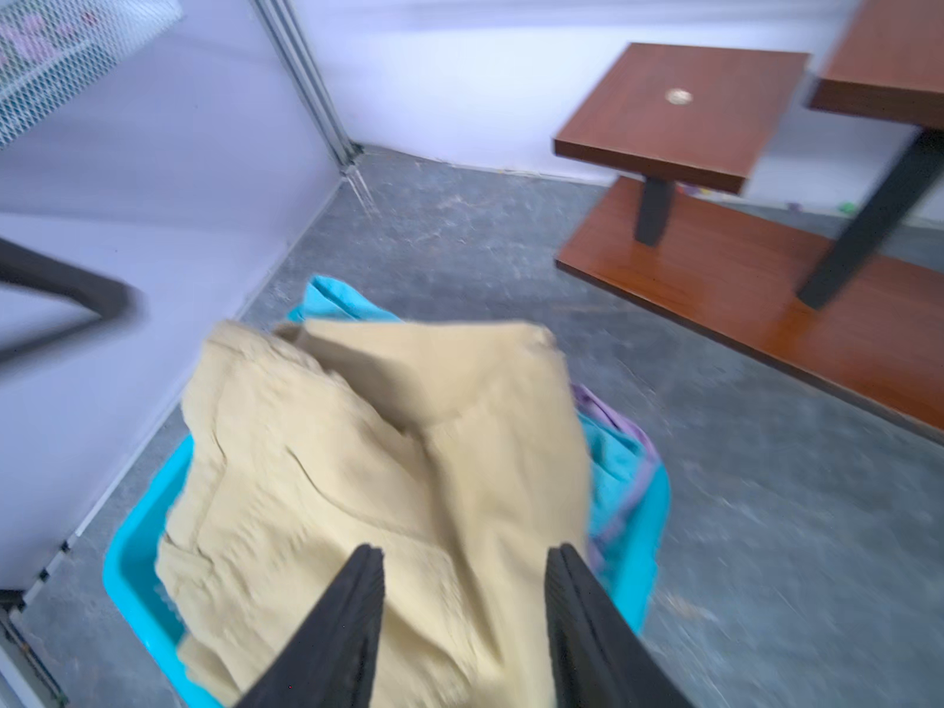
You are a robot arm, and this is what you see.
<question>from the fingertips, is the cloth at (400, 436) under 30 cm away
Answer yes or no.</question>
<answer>Yes</answer>
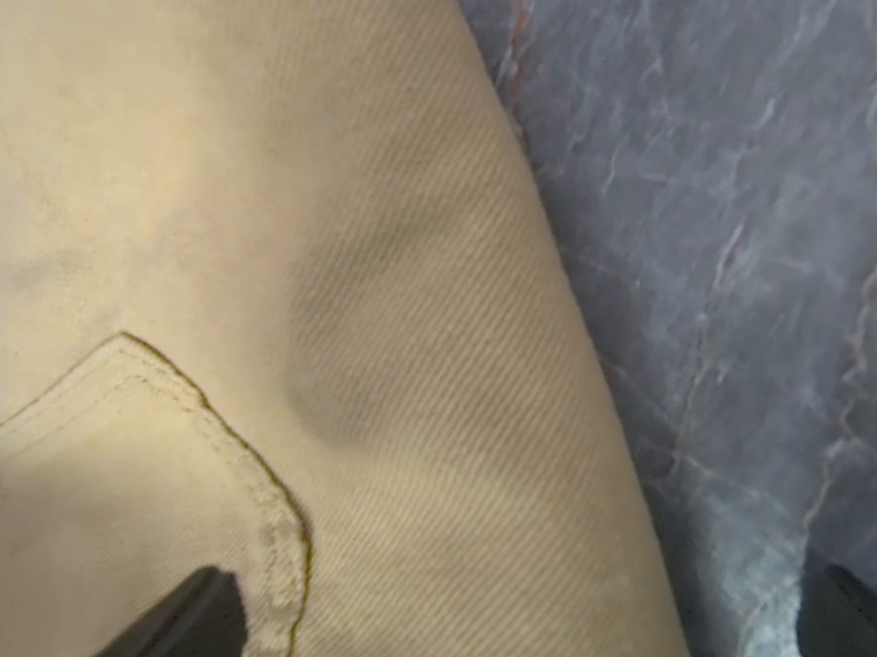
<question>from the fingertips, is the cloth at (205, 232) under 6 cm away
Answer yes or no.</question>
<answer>No</answer>
